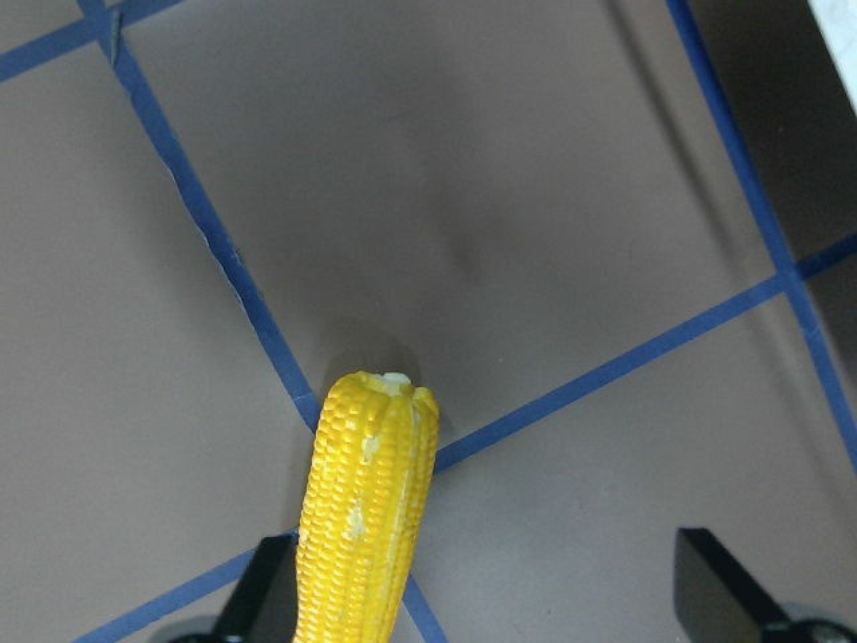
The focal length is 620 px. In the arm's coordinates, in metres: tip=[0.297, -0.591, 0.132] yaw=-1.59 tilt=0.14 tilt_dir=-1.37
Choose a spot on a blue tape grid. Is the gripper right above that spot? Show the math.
Blue tape grid: pixel (43, 47)
Where the gripper would land: (432, 444)
Gap right in the picture: about -0.155 m
Gap up in the picture: about 0.166 m
Picture right, in the arm's axes = (cos(yaw), sin(yaw)) = (cos(-1.59), sin(-1.59)) = (-0.019, -1.000)
Picture up, in the arm's axes = (-sin(yaw), cos(yaw)) = (1.000, -0.019)
Move = gap right * picture right + gap up * picture up = -0.155 * (-0.019, -1.000) + 0.166 * (1.000, -0.019) = (0.169, 0.152) m
Target = tip + move = (0.297, -0.591) + (0.169, 0.152) = (0.466, -0.439) m
Distance to move = sqrt(0.169^2 + 0.152^2) = 0.227 m
Lined up (within 0.02 m)? 0.227 >= 0.02, so no
